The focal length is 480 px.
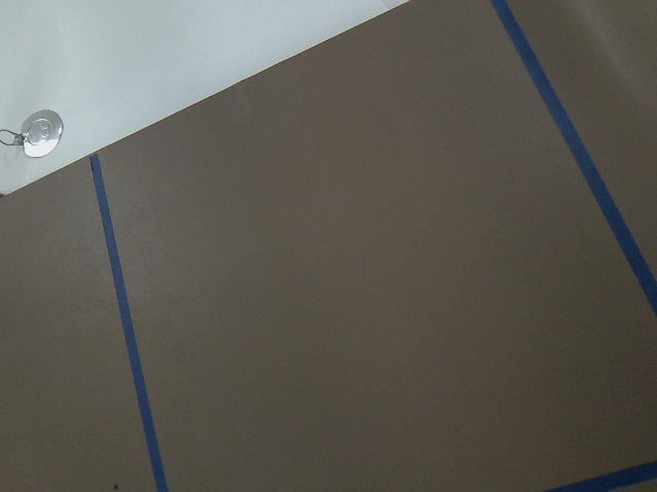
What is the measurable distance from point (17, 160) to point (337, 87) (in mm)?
479

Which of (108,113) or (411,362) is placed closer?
(411,362)

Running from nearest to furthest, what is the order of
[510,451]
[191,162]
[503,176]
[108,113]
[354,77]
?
[510,451] < [503,176] < [354,77] < [191,162] < [108,113]

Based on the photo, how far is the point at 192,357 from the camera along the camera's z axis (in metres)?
0.41

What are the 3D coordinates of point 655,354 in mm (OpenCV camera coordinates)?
(219, 71, 318)

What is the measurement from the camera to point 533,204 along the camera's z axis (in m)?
0.36

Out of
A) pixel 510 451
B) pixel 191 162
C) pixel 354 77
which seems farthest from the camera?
pixel 191 162

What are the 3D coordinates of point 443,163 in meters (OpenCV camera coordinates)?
(0.092, -0.067, 0.380)

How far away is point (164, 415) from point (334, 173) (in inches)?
9.93

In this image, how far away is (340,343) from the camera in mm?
377

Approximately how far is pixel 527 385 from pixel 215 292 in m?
0.26

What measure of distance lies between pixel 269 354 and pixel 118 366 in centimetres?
14.5

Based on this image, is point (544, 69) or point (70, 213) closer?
point (544, 69)

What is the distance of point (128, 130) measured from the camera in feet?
1.95

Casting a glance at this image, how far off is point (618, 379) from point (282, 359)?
0.795 ft

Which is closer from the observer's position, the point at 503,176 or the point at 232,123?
the point at 503,176

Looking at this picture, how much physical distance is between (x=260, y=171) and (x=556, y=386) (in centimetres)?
29.0

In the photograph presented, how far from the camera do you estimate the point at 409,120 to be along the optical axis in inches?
15.54

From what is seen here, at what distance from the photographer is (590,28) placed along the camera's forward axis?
36.8 cm

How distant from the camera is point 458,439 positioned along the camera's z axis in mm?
341

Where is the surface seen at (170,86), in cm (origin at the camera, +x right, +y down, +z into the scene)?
(-19.6, -20.1, 59.2)

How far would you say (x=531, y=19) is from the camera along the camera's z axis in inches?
15.05

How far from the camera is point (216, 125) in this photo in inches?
17.49
